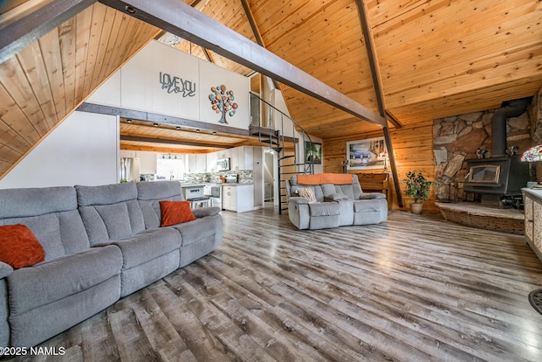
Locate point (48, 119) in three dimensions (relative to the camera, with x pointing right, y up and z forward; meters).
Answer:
(-2.49, 0.69, 2.36)

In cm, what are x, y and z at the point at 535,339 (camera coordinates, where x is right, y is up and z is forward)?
(166, -99, 127)

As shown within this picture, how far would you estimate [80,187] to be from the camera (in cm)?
226

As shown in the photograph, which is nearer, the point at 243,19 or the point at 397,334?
the point at 397,334

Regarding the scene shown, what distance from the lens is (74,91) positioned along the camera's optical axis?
238cm

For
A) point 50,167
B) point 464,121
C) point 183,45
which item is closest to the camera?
point 50,167

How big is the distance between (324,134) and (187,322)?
21.5ft

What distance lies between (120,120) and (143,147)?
2910 millimetres

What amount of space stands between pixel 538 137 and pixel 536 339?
3950mm

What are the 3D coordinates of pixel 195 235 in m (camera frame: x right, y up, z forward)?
(-0.91, -0.66, 2.53)

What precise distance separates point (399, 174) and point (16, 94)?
23.3 ft

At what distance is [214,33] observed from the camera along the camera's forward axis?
1.82 metres

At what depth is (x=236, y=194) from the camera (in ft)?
19.8

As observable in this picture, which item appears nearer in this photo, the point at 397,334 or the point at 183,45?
the point at 397,334

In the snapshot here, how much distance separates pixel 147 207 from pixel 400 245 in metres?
3.59

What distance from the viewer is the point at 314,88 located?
3061 mm

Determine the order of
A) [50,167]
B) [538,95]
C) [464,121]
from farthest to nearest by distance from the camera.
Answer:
[464,121] → [538,95] → [50,167]

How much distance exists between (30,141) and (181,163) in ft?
15.0

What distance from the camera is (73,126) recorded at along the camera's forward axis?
3068 millimetres

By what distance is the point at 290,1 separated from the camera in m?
4.08

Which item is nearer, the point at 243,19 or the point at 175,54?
the point at 175,54

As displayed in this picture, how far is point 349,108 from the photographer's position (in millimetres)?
3880

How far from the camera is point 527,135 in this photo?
398 cm
